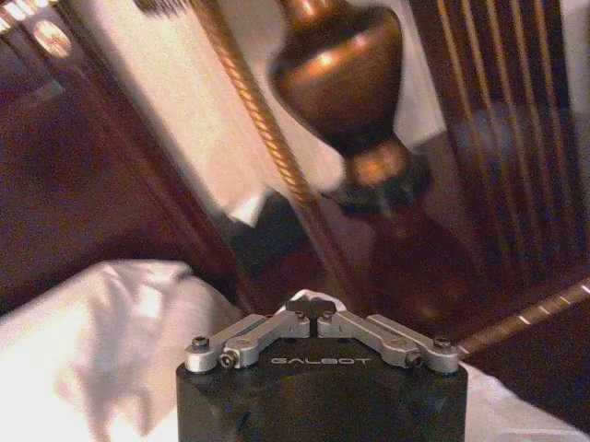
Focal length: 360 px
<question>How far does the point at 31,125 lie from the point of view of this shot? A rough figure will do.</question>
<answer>Around 619 millimetres.</answer>
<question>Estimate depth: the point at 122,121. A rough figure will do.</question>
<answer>About 643 millimetres.</answer>
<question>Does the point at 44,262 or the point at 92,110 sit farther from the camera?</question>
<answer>That would be the point at 44,262.</answer>
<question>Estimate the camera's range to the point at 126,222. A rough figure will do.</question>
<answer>It's 715 millimetres away.</answer>
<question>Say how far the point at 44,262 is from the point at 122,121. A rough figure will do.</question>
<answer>Best guess: 336 millimetres.</answer>
